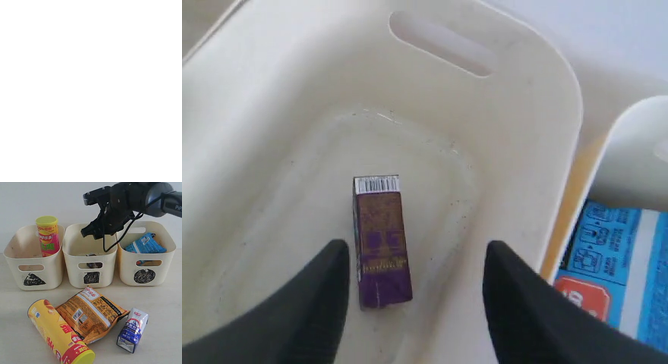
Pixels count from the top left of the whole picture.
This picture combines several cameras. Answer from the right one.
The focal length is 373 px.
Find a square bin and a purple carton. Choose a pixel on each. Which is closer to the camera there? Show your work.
Square bin: at (545, 114), depth: about 20.4 cm
Purple carton: at (380, 239), depth: about 23.8 cm
Compare the depths: 20.4 < 23.8
Closer: square bin
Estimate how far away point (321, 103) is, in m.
0.293
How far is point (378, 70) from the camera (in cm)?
28.8
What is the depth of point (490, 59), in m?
0.243
